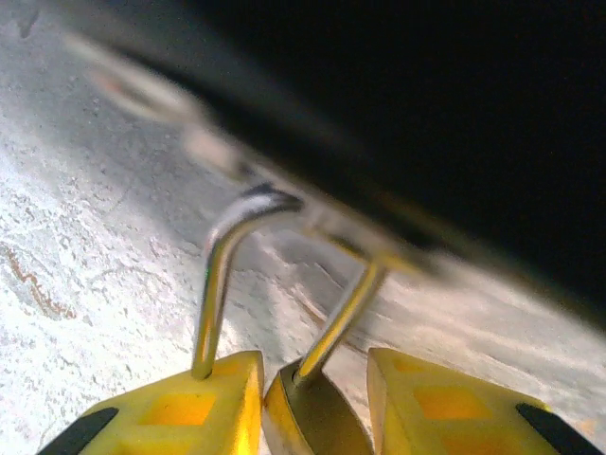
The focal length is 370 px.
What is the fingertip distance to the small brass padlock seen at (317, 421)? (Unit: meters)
0.015 m.
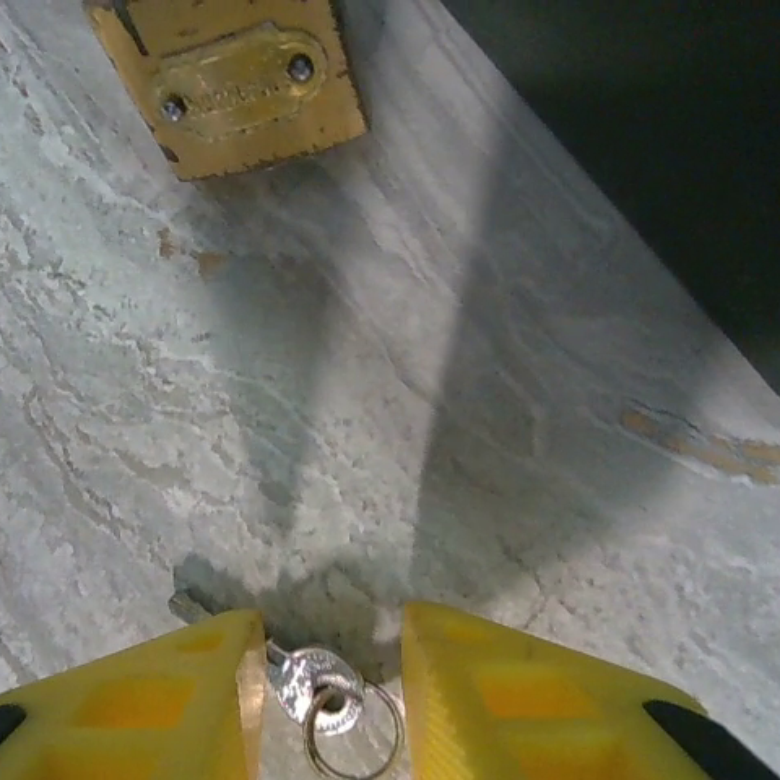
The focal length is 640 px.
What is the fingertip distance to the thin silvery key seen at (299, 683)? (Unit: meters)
0.015 m.
